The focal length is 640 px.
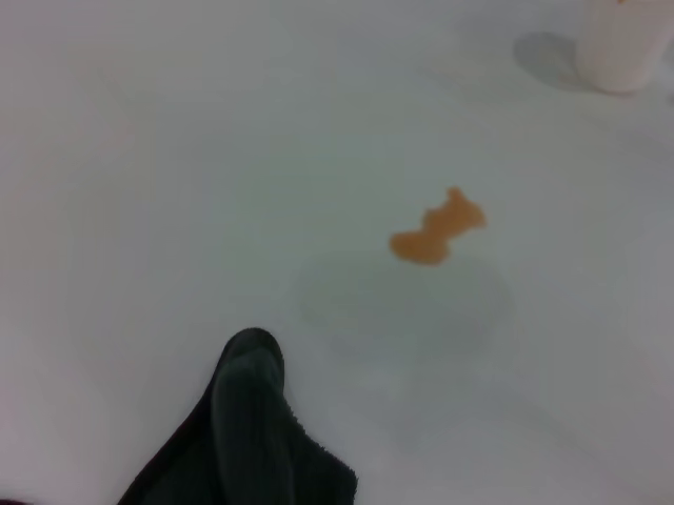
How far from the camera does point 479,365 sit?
0.291 metres

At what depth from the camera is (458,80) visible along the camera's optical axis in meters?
0.431

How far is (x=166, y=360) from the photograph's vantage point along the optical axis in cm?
27.0

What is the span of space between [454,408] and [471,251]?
0.302 ft

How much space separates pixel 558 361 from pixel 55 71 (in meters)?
0.317

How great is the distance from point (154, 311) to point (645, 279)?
25.0 centimetres

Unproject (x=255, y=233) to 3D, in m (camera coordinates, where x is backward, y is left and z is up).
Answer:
(-0.321, 0.037, 0.011)

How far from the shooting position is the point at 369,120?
391 millimetres

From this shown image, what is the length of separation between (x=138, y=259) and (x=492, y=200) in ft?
0.635

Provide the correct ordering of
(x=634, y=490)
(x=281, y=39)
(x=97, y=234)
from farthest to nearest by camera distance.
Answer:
(x=281, y=39) → (x=97, y=234) → (x=634, y=490)

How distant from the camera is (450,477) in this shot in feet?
0.839

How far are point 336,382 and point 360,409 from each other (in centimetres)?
1.6

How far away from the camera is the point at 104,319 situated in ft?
0.911

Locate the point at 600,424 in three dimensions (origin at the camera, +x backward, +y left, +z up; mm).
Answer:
(-281, -117, -74)

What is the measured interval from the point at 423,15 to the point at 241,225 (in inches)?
9.88

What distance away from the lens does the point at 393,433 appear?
0.263 m

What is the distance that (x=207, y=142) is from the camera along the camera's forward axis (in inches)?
14.05

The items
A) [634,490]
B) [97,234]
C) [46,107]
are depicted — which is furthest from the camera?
[46,107]

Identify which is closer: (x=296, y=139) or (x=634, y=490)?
(x=634, y=490)

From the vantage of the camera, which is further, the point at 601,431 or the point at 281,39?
the point at 281,39

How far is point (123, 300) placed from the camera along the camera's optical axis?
28.5 cm

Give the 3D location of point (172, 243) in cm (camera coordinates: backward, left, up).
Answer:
(-30.9, 7.6, 0.6)

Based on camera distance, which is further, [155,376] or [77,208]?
[77,208]
